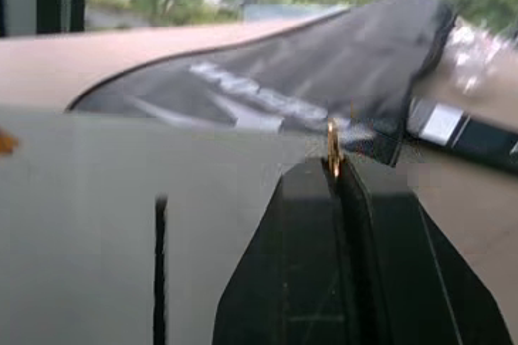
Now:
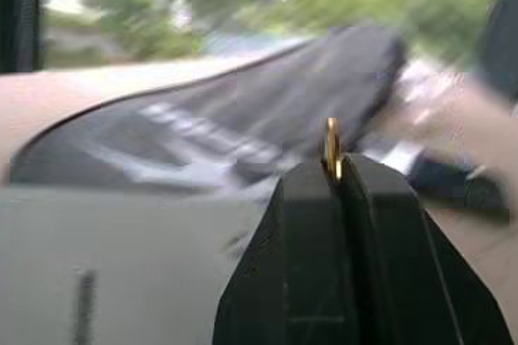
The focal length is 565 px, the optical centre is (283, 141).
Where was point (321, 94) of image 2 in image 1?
[369, 57]
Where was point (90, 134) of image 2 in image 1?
[136, 92]
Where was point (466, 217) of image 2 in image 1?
[517, 182]
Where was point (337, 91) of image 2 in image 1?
[382, 56]
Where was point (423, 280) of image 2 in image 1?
on the gripper
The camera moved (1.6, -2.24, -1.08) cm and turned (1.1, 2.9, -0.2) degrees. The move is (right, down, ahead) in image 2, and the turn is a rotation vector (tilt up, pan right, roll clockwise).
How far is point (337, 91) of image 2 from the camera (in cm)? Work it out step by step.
Same point in image 1: (382, 56)
Lens distortion: small
With the camera's turn undone = (382, 56) rotated by (-1.1, -2.9, 0.2) degrees = (353, 68)
Shift in y = 68 − 91 = -23 px
Pixels from centre = 68 − 141 = -73 px
Depth = (focal length × move down − pixels from centre × move ahead) ÷ shift = (565 × (-2.24) − (-73) × (-1.08)) ÷ (-23) = (-1265.6 − 78.84) ÷ (-23) = -1344.44 ÷ (-23) = 58.5 cm
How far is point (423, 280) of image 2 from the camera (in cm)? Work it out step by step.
Same point in image 1: it moves with the camera, so can't triangulate
Estimated depth ≈ 6.6 cm
